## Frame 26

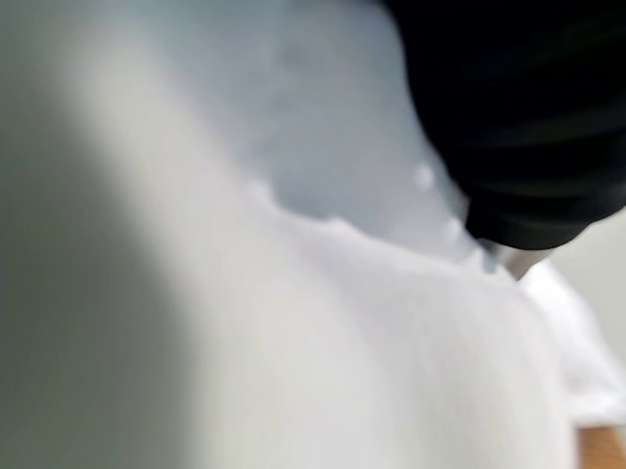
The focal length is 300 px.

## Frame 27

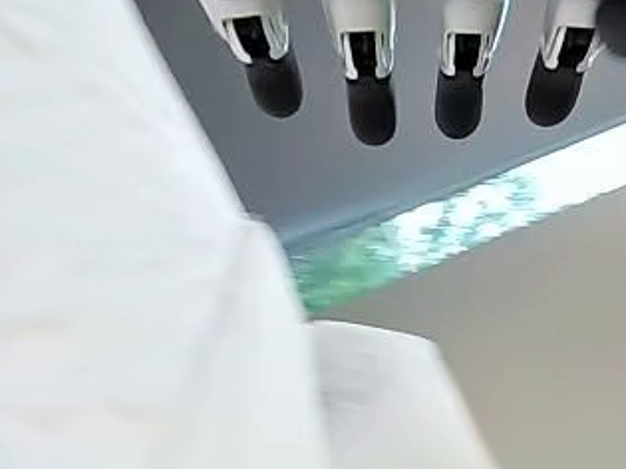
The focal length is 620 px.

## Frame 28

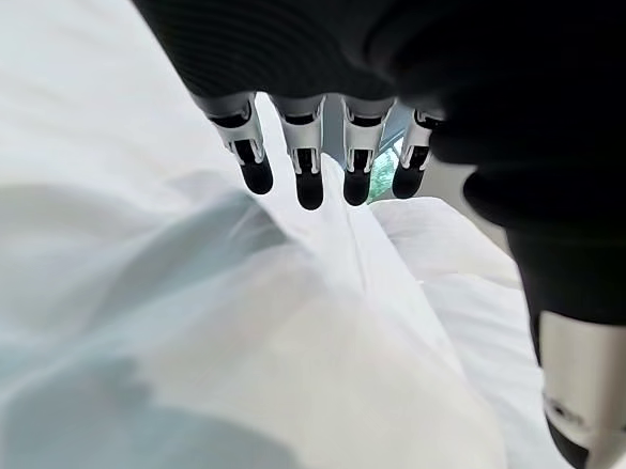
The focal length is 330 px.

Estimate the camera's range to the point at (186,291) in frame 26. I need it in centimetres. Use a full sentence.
The distance from the camera to the point at (186,291) in frame 26 is 11.6 cm.

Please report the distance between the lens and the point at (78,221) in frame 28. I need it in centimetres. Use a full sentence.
The distance between the lens and the point at (78,221) in frame 28 is 16.6 cm.

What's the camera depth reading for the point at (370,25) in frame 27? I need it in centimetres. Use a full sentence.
The point at (370,25) in frame 27 has a depth from the camera of 15.8 cm.

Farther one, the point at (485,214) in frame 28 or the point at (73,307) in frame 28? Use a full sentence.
Comparing the point at (73,307) in frame 28 and the point at (485,214) in frame 28, the more distant object is the point at (73,307) in frame 28.

